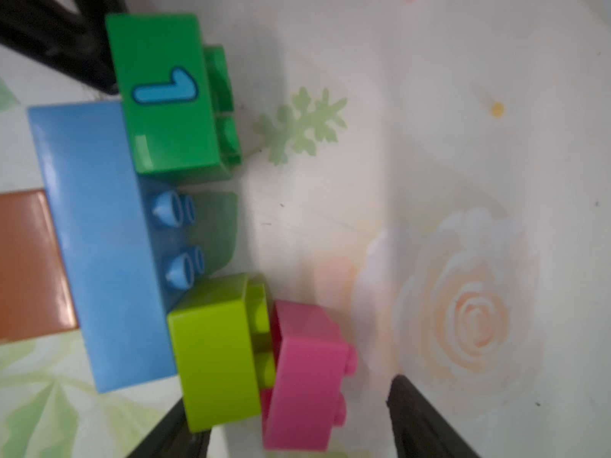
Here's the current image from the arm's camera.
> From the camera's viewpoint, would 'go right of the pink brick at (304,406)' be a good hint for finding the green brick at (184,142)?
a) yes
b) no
b)
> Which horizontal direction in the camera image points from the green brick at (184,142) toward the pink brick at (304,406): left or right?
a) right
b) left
a)
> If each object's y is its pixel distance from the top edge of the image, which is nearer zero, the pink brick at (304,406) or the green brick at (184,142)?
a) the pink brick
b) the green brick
b)
